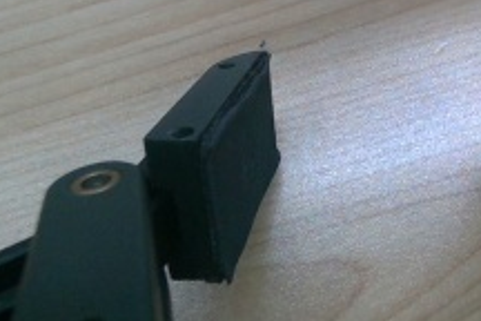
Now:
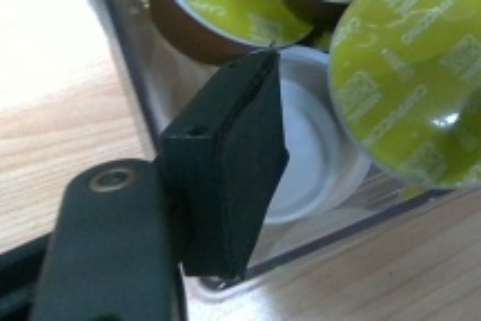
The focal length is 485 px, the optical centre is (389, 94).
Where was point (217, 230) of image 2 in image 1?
on the gripper
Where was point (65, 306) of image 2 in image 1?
on the gripper
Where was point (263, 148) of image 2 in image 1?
on the gripper
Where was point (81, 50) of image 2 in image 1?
out of view
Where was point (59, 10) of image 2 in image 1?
out of view
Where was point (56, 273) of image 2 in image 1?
on the gripper
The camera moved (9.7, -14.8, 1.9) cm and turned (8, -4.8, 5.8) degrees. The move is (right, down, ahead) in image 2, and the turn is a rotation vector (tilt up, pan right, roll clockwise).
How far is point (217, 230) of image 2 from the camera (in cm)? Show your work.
Match in image 1: it moves with the camera, so can't triangulate
Depth by eye ~ 7.4 cm
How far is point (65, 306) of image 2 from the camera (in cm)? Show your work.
Match in image 1: it moves with the camera, so can't triangulate
Depth by eye ~ 4.9 cm
